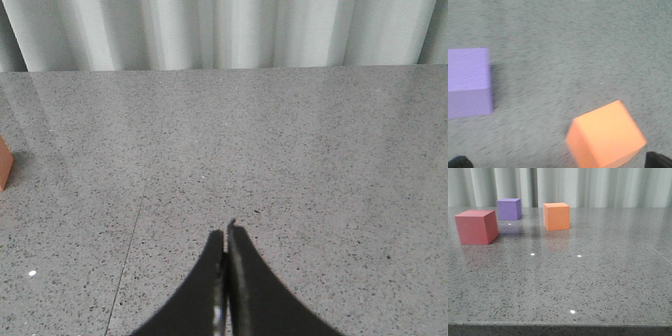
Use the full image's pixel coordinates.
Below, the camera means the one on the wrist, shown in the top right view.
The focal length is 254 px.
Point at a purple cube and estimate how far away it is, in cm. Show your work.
Position in the image: (461, 81)
Opposite edges: (457, 49), (463, 117)
Span in pixels = sqrt((463 - 457)^2 + (117 - 49)^2) = 68 px
Actual span: about 8.1 cm
Depth = focal length * actual span / span in pixels = 254 * 8.1 / 68 = 30.3 cm
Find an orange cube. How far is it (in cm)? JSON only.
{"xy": [606, 138], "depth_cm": 26.4}
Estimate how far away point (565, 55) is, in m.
0.391
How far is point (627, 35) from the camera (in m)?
0.428
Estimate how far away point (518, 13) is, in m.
0.423
